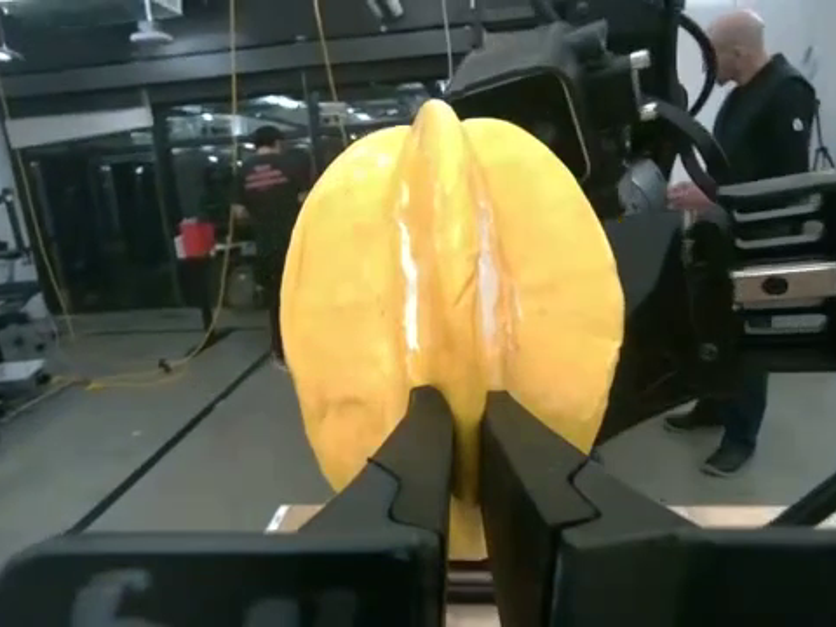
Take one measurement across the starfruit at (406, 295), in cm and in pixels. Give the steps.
Real size: about 7.5 cm
Endpoints: (294, 230), (604, 412)
Size in pixels = sqrt((604 - 294)^2 + (412 - 230)^2) = 359 px
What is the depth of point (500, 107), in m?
0.183
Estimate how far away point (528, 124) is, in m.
0.184
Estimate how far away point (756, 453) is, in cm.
232.8
